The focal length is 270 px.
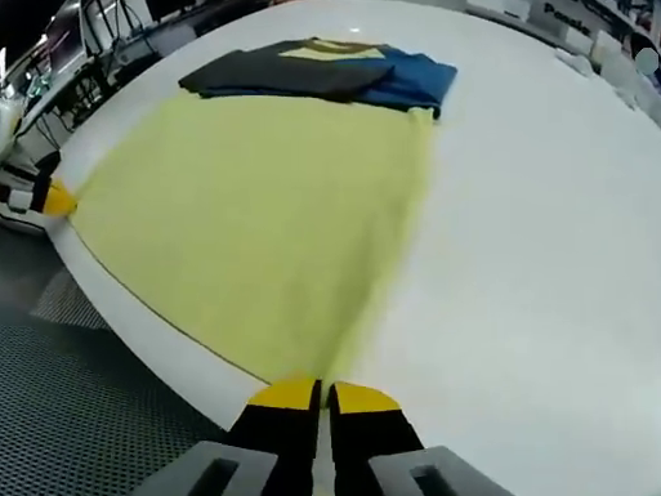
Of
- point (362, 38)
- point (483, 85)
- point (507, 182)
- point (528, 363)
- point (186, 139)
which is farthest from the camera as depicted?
point (362, 38)

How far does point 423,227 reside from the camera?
0.517 ft

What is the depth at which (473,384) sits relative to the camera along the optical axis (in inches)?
4.31

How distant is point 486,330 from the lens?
123 millimetres

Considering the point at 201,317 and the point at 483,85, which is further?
the point at 483,85

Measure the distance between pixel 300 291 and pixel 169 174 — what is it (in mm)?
170

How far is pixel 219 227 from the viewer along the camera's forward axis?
0.559 feet

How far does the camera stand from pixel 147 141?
0.249m

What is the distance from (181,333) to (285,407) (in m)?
0.092

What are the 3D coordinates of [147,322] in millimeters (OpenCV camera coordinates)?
(-116, 47, 140)

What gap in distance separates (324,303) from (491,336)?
0.092 meters

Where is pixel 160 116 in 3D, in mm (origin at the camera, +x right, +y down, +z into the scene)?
(-222, -177, 279)

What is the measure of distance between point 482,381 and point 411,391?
3.8cm

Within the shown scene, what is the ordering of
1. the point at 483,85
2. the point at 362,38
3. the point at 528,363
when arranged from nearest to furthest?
1. the point at 528,363
2. the point at 483,85
3. the point at 362,38

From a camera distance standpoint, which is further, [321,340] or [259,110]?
[259,110]

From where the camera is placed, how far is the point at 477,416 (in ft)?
0.330

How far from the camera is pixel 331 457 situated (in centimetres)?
9.8

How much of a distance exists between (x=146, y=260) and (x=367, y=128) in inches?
7.93

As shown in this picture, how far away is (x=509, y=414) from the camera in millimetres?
98

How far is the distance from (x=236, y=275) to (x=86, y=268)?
0.160m

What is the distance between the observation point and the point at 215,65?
0.329 metres

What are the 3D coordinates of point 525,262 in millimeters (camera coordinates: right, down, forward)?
(123, 8, 140)
